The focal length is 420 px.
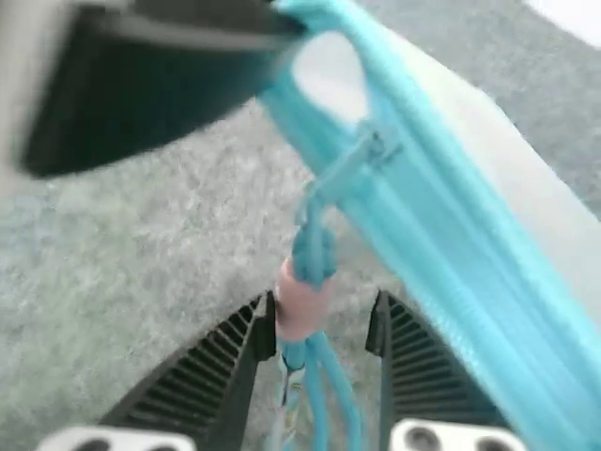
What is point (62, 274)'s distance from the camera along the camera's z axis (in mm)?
204

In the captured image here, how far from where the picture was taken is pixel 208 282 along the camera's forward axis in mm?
211

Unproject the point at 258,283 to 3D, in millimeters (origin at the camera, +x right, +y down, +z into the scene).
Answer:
(-26, 29, 214)

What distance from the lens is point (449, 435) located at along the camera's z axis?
2.87 inches

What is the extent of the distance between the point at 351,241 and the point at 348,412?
3.42 inches

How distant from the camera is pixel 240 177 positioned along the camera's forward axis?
24.6 cm

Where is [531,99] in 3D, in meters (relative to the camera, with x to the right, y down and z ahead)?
(0.168, -0.095, 0.321)

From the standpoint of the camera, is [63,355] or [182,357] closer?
[182,357]

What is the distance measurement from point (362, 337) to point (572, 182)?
18.6 cm

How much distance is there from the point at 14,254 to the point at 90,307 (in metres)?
0.05

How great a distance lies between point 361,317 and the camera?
21.2cm

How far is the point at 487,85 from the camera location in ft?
1.06

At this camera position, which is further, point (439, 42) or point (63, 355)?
point (439, 42)

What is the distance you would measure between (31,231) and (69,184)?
1.24 inches

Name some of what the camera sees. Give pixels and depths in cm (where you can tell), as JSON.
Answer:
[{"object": "zipper slider", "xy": [376, 149]}, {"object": "pink bead", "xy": [299, 311], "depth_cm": 12.4}]

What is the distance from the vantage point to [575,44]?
369mm

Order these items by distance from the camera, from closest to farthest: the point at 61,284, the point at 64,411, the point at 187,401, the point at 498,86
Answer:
the point at 187,401, the point at 64,411, the point at 61,284, the point at 498,86

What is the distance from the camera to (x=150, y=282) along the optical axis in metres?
0.21
